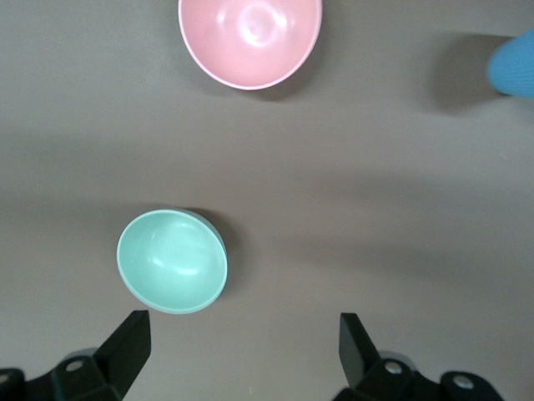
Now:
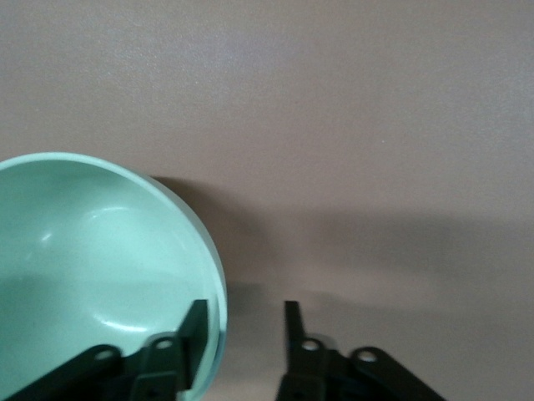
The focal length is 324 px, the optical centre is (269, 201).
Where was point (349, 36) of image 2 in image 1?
[278, 150]
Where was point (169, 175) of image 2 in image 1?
[201, 206]
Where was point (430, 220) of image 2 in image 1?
[316, 226]
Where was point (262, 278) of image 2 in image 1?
[243, 250]
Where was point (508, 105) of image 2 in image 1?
[346, 180]
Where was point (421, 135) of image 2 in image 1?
[310, 191]
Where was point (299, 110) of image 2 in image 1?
[258, 180]
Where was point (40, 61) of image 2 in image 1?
[144, 156]
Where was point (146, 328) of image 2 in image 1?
[193, 271]
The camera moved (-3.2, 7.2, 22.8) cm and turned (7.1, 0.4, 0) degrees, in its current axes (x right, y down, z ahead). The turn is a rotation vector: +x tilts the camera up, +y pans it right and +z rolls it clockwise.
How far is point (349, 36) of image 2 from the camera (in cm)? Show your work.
In image 1: (278, 150)
Lens distortion: small
Corrected for the turn = (278, 150) rotated by (-7.1, -0.4, 0) degrees = (276, 191)
Parallax in y = 191 - 36 = 155 px
Pixels from centre = 191 - 201 = -10 px
Depth = (focal length · move down - pixels from centre · move ahead) / parallax = (324 · 7.2 - (-10) · 22.8) / 155 = (2332.8 - (-228)) / 155 = 2560.8 / 155 = 16.5 cm
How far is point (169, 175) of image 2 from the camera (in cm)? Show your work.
In image 1: (201, 206)
Lens distortion: small
Corrected for the turn = (201, 206) rotated by (-7.1, -0.4, 0) degrees = (198, 246)
Parallax in y = 246 - 175 = 71 px
Pixels from centre = 246 - 201 = 45 px
Depth = (focal length · move down - pixels from centre · move ahead) / parallax = (324 · 7.2 - 45 · 22.8) / 71 = (2332.8 - 1026) / 71 = 1306.8 / 71 = 18.4 cm
